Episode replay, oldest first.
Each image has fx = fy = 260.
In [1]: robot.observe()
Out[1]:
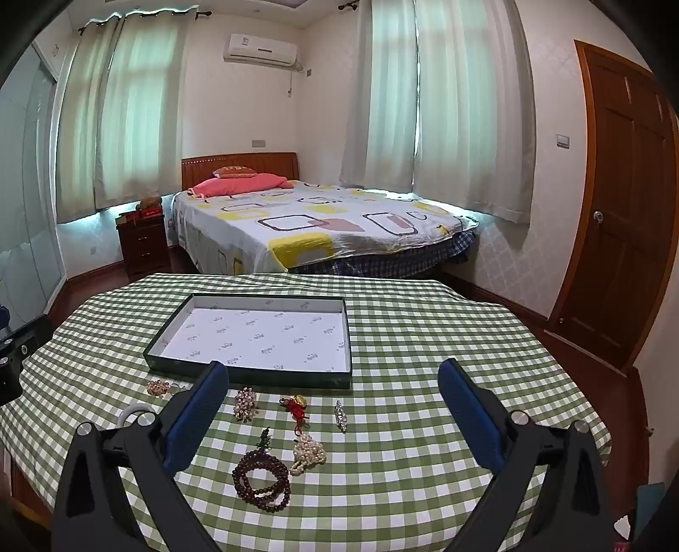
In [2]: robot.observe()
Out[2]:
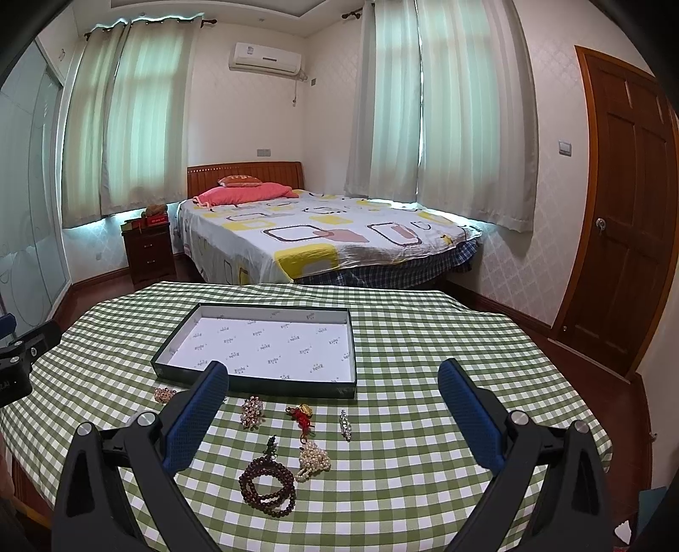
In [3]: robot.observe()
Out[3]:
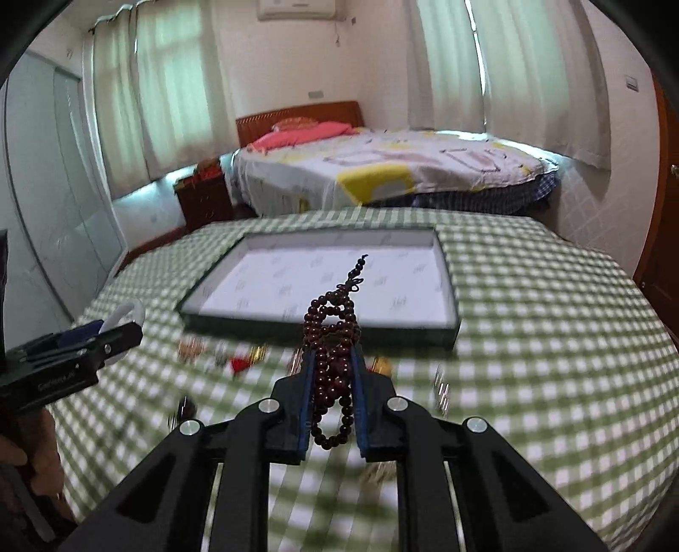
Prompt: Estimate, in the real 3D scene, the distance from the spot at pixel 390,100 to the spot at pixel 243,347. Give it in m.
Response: About 2.66 m.

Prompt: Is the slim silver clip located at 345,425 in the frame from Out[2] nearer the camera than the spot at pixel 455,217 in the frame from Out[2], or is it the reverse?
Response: The slim silver clip located at 345,425 in the frame from Out[2].

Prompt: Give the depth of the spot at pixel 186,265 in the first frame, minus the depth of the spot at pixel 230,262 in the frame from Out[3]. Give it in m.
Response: 1.62 m.

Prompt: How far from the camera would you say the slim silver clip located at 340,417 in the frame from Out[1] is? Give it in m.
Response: About 0.30 m.

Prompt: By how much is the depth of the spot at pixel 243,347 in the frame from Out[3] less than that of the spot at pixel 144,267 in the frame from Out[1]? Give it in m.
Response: 1.59 m.

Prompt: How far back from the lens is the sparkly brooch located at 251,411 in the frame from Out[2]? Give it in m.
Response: About 0.31 m.

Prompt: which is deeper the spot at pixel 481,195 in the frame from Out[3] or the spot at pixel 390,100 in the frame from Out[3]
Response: The spot at pixel 390,100 in the frame from Out[3].

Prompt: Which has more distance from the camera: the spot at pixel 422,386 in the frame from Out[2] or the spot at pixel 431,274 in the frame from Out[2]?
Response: The spot at pixel 431,274 in the frame from Out[2].

